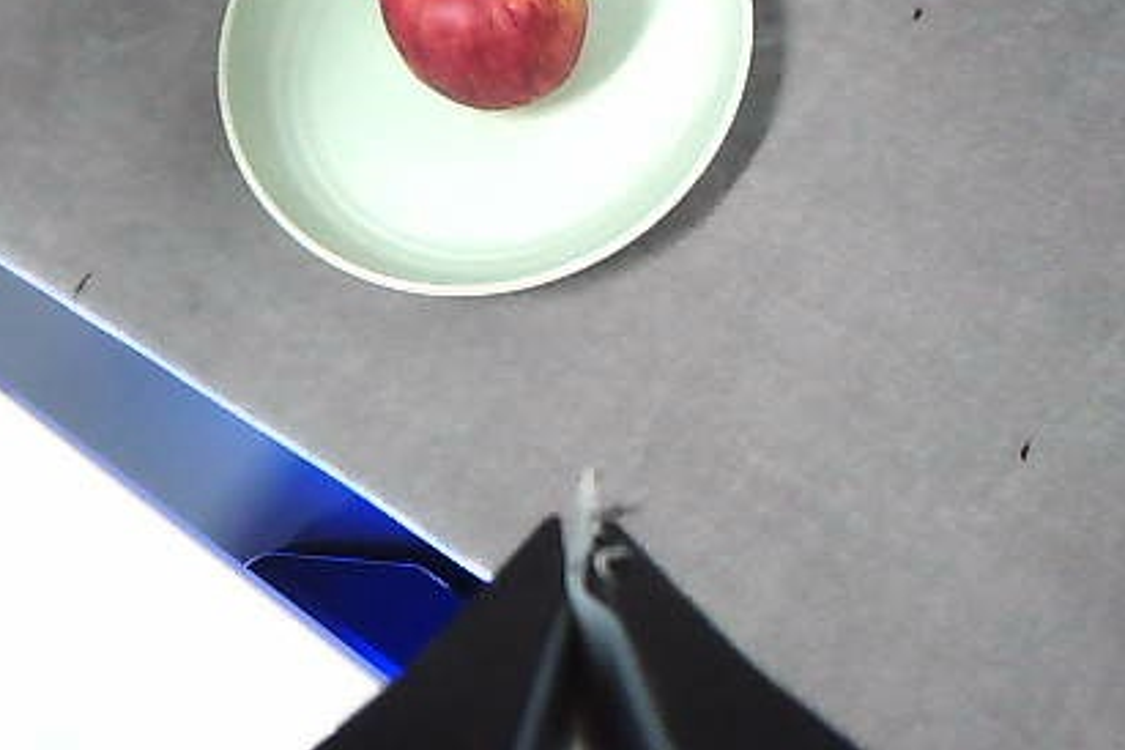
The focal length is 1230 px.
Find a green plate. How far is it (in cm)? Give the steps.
Location: (425, 192)
Edges: (220, 49), (751, 49)
Size in the image = 751 − 220 = 531 px
Physical size ≈ 19.8 cm
Distance from the camera = focal length × physical size ÷ size in the image = 1230 × 19.8 ÷ 531 = 45.9 cm
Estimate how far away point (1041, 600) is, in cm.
39.3
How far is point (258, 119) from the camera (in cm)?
46.2
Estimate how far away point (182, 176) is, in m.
0.479
